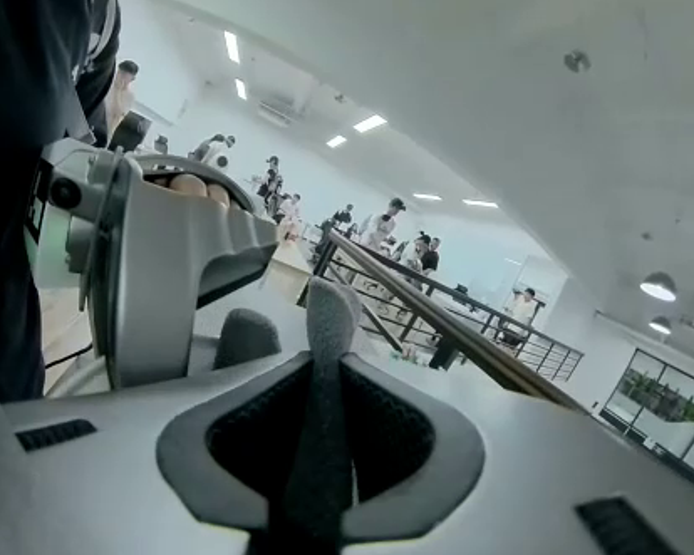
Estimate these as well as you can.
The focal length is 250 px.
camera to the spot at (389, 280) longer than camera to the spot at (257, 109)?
No
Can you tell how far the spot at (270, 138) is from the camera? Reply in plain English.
5.72 m.
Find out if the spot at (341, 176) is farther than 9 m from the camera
No
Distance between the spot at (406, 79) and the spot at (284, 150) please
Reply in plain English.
Looks like 4.88 m.
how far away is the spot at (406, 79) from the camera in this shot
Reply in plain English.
It's 1.80 m away.
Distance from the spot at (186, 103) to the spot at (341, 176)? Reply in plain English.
4.61 m or so.
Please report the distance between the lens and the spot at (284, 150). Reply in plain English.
That's 5.88 m.
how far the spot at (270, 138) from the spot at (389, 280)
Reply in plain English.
roughly 6.11 m
